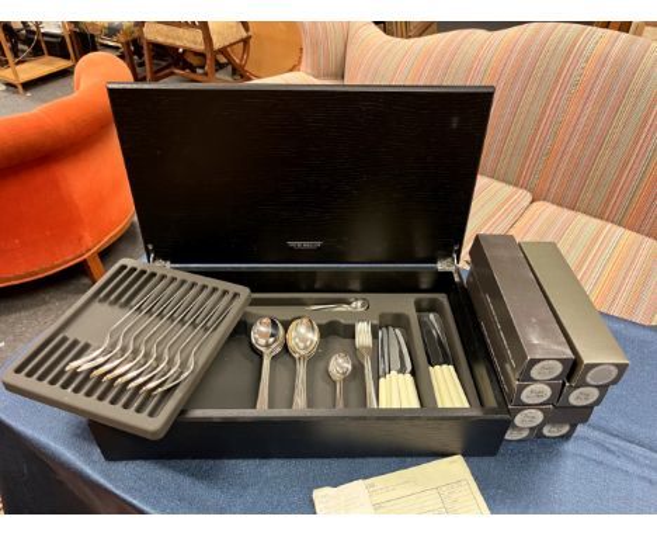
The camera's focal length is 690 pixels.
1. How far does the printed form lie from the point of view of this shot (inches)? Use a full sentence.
From the look of it, the printed form is 27.4 inches from the camera.
